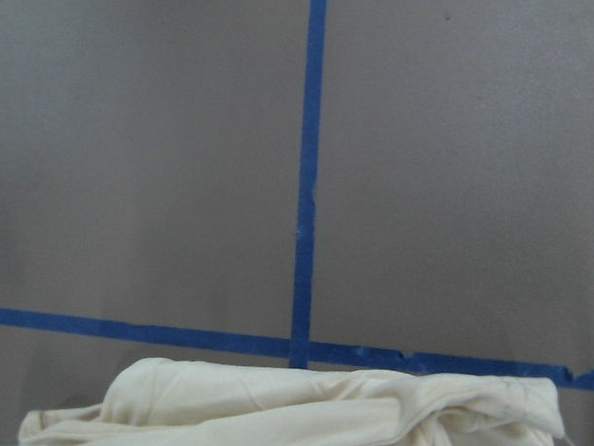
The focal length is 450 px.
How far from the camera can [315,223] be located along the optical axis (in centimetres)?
23.7

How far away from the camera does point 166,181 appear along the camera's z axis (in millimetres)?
258

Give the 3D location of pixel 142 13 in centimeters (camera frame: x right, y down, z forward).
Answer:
(-9.8, -13.3, 28.3)

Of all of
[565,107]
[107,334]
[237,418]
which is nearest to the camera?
[237,418]

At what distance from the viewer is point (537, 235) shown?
8.40 inches

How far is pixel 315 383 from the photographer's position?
20.2 centimetres

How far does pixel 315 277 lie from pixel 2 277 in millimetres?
191

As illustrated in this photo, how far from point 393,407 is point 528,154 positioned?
5.43 inches

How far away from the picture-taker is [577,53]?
0.228 meters

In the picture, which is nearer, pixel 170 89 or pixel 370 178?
pixel 370 178

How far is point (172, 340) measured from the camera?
24.1cm

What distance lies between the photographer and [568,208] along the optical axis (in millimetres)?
212

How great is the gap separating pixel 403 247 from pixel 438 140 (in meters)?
0.058

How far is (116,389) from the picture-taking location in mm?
218

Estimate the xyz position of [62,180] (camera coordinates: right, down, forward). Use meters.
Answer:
(-0.143, -0.026, 0.272)

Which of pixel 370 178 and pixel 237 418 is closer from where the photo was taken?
pixel 237 418

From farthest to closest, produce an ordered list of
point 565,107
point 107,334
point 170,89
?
point 170,89 > point 107,334 > point 565,107

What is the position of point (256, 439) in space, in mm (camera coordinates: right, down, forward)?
(-18, 93, 191)

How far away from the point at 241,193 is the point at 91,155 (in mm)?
100

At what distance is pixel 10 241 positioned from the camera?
271 mm

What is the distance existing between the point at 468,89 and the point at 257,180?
12.1 cm

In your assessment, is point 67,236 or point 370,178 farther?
point 67,236

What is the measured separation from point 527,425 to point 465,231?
89 mm
